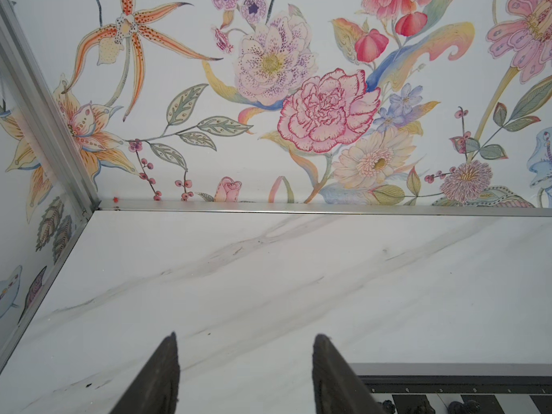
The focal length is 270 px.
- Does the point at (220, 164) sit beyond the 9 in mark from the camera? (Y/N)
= Y
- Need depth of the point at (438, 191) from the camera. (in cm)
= 56.8
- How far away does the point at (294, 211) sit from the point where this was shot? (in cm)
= 51.0
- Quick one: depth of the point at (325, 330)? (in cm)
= 36.4
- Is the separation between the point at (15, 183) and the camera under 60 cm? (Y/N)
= Y
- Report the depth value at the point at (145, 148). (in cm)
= 45.4
